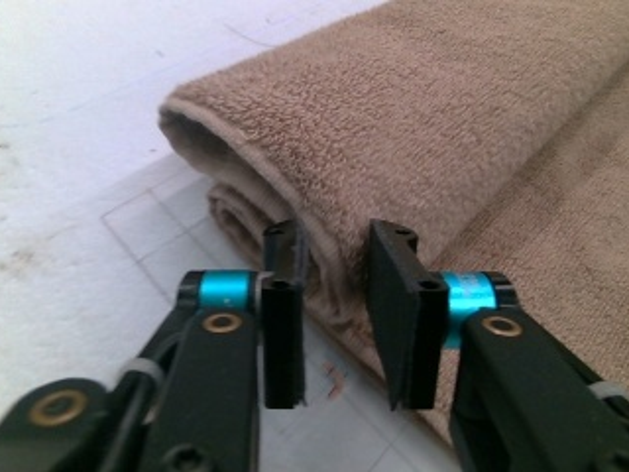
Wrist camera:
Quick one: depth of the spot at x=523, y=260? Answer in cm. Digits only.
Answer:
16.2
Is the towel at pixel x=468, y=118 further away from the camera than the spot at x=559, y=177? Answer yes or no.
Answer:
no
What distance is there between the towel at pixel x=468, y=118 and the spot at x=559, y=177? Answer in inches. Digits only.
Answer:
3.3
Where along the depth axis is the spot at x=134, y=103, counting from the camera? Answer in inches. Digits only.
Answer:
7.2
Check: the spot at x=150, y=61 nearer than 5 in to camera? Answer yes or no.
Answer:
no
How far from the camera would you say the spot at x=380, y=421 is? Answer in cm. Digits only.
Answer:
12.5
